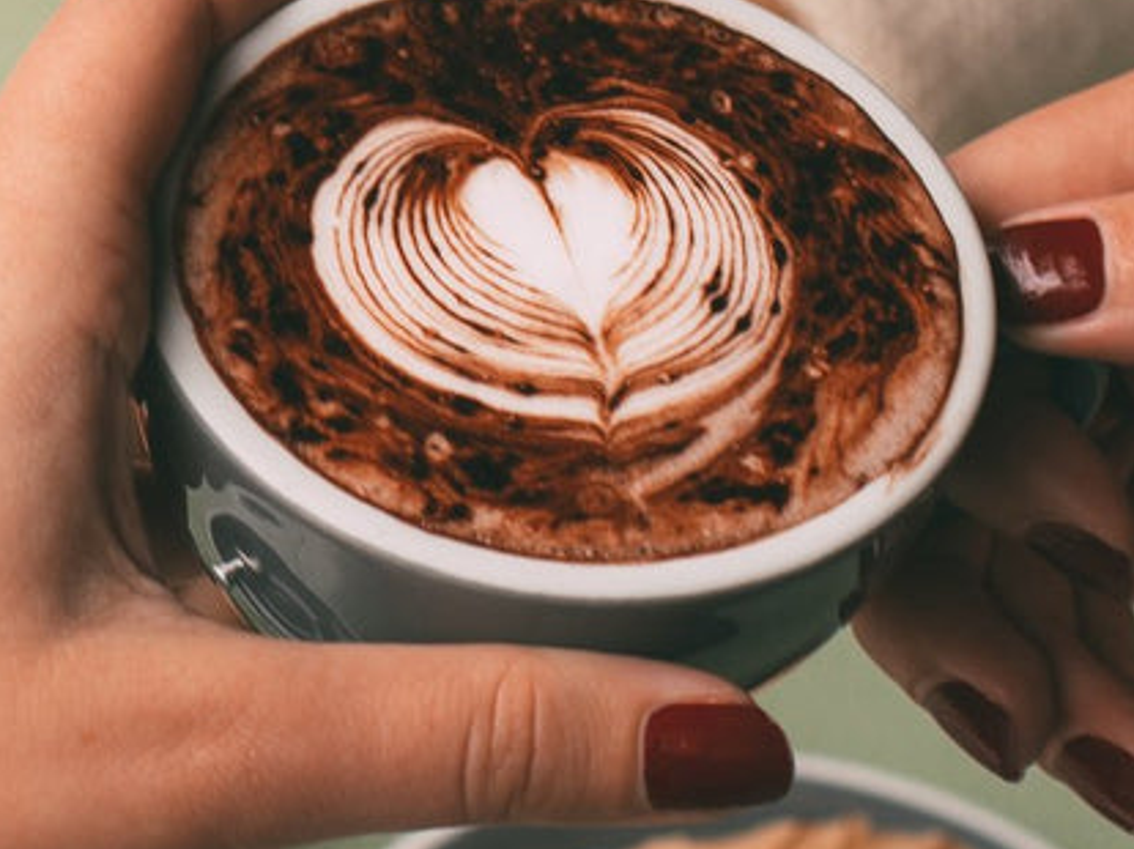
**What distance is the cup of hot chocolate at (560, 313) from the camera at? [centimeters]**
39.3 cm.

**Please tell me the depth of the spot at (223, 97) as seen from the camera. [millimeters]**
401 mm.

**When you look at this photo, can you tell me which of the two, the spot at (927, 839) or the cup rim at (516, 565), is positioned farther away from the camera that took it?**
The spot at (927, 839).

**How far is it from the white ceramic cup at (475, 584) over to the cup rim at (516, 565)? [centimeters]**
0.6 cm.

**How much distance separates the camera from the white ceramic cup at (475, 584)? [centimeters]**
35.8 cm.

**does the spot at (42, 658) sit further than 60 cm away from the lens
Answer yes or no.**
No.

